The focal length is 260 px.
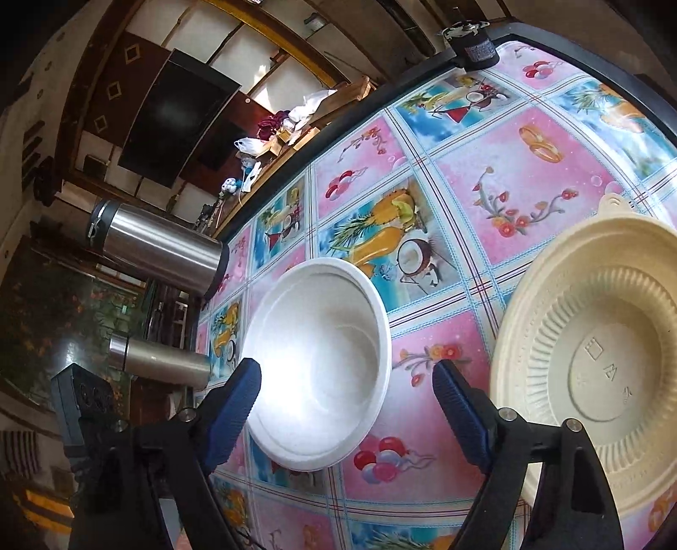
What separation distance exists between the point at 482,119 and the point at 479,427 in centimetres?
26.1

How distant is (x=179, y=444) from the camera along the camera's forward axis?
5.5 cm

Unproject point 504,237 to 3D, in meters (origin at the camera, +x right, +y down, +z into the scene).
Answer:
(0.109, -0.037, 0.153)

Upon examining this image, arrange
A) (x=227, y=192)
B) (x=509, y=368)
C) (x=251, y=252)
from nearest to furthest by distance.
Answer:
1. (x=509, y=368)
2. (x=251, y=252)
3. (x=227, y=192)

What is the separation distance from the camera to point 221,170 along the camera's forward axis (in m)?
2.091

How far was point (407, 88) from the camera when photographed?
0.282 m

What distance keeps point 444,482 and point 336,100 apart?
1.530 m

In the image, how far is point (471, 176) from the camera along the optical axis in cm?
18.2

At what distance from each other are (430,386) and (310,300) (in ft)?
0.379

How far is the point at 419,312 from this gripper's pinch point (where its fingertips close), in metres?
0.074

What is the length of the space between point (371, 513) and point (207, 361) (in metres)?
0.364

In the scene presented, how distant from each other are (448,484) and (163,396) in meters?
3.118

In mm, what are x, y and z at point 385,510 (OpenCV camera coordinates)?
(28, 158, 137)

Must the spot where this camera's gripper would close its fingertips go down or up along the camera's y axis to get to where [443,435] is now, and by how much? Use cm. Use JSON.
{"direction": "down", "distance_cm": 5.4}

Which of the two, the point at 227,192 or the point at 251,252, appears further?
the point at 227,192

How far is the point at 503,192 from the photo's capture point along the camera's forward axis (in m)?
0.160

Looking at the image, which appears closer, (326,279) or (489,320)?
(489,320)

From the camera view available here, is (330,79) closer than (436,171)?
No

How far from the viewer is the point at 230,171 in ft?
6.985

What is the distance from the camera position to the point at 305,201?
0.339 metres

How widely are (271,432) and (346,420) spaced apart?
5.8 cm

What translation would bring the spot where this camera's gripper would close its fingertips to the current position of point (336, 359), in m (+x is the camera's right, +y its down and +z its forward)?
(-0.009, 0.021, 0.085)

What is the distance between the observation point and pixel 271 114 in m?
1.739

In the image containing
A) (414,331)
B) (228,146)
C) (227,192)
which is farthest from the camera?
(227,192)

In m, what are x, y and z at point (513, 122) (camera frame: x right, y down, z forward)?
(0.152, -0.154, 0.163)

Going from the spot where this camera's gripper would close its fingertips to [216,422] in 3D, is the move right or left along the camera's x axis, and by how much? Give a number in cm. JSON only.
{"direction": "left", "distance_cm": 4.3}

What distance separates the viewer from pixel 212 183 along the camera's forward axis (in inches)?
86.11
